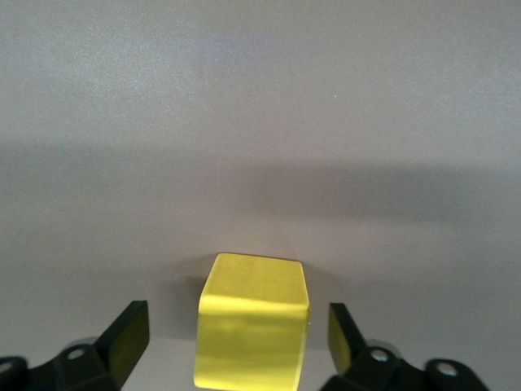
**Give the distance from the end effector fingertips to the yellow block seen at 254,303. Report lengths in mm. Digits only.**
27

